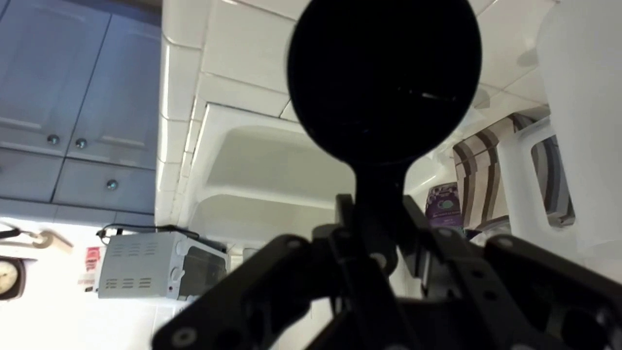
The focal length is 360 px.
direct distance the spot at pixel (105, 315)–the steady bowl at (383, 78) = 67.9 inches
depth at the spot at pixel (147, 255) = 39.5 inches
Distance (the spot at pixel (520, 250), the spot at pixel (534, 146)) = 12.1 inches
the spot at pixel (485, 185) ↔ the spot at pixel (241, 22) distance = 14.3 inches
